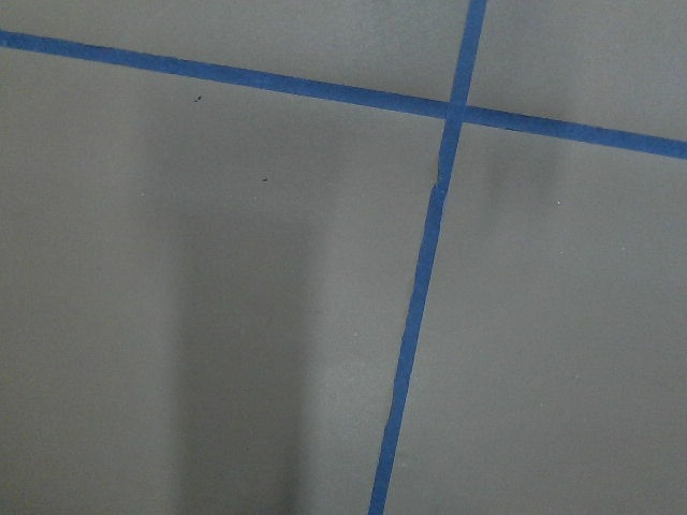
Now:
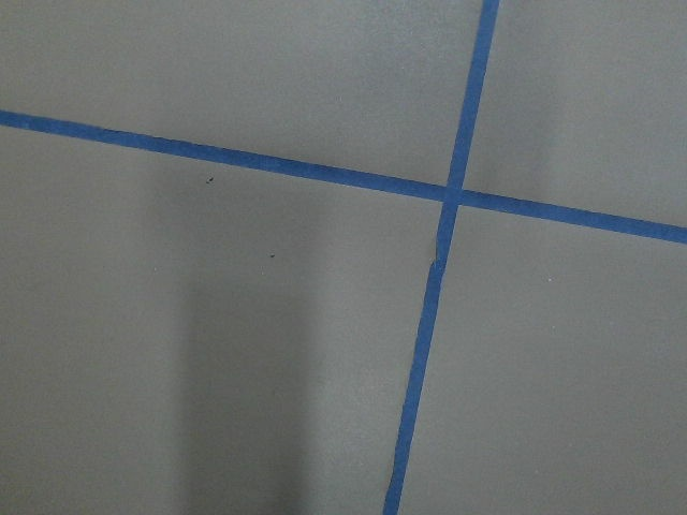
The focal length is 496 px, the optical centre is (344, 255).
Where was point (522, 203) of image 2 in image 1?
[530, 119]
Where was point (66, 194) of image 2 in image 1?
[48, 116]
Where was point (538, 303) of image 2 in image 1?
[546, 227]
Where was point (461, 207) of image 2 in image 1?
[464, 125]
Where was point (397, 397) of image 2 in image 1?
[396, 328]
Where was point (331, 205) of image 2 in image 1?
[326, 124]
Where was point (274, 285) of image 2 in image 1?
[267, 211]
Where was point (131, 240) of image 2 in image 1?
[117, 164]
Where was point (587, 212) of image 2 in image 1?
[600, 129]
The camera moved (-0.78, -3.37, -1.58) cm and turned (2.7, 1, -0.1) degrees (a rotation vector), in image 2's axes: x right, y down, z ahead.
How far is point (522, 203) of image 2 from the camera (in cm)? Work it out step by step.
In image 1: (530, 119)
Lens distortion: small
Without the rotation = (530, 119) rotated by (-2.7, -1, 0.1) degrees = (518, 145)
Parallax in y = 145 - 203 = -58 px
Pixels from centre = 145 - 255 = -110 px
Depth = (focal length * move down - pixels from centre * move ahead) / parallax = (496 * (-3.37) - (-110) * (-1.58)) / (-58) = (-1671.52 - 173.8) / (-58) = -1845.32 / (-58) = 31.8 cm
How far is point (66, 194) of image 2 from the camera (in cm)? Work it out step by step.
In image 1: (48, 116)
Lens distortion: small
Without the rotation = (48, 116) rotated by (-2.7, -1, 0.1) degrees = (40, 139)
Parallax in y = 139 - 194 = -55 px
Pixels from centre = 139 - 255 = -116 px
Depth = (focal length * move down - pixels from centre * move ahead) / parallax = (496 * (-3.37) - (-116) * (-1.58)) / (-55) = (-1671.52 - 183.28) / (-55) = -1854.8 / (-55) = 33.7 cm
